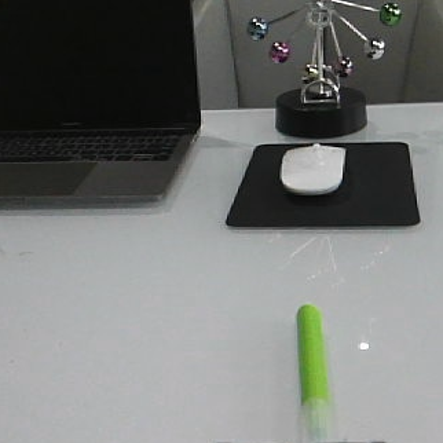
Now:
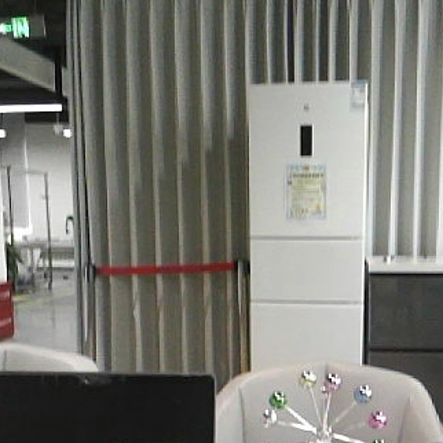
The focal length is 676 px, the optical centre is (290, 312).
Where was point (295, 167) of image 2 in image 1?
out of view
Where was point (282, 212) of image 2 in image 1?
out of view
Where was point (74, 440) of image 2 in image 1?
[27, 22]
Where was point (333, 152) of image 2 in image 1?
out of view
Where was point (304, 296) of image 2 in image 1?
out of view
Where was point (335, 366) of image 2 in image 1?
out of view
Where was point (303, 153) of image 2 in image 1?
out of view
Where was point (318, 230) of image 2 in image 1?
out of view
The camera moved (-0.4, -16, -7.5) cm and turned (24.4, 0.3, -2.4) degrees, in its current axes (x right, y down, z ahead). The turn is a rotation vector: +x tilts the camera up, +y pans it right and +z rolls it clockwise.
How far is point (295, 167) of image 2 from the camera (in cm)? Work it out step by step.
In image 1: out of view, so can't triangulate
Depth by eye: about 338.1 cm
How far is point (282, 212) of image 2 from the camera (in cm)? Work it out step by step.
In image 1: out of view, so can't triangulate
Depth by eye: about 343.1 cm
